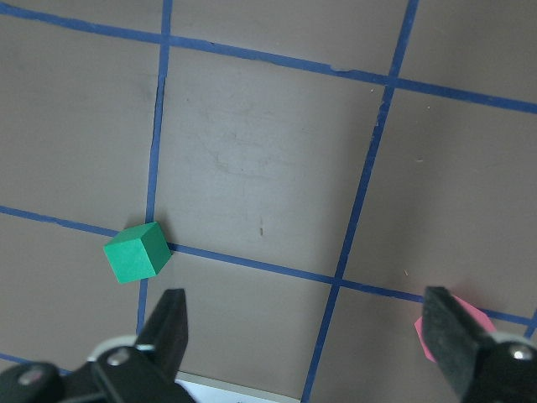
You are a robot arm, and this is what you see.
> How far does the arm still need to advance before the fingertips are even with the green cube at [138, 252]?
about 26.6 centimetres
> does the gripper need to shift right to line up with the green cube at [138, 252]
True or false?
false
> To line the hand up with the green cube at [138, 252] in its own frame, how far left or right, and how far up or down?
left 17.0 centimetres, down 7.6 centimetres
